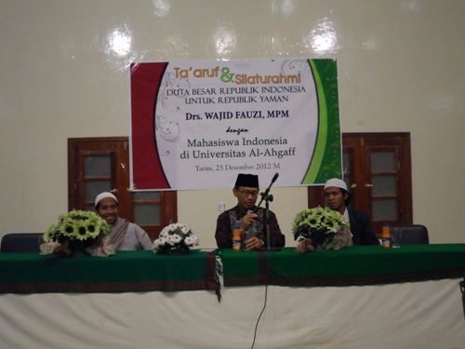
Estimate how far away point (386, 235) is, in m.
3.24
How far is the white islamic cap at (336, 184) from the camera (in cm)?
368.0
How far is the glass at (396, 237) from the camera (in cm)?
328.0
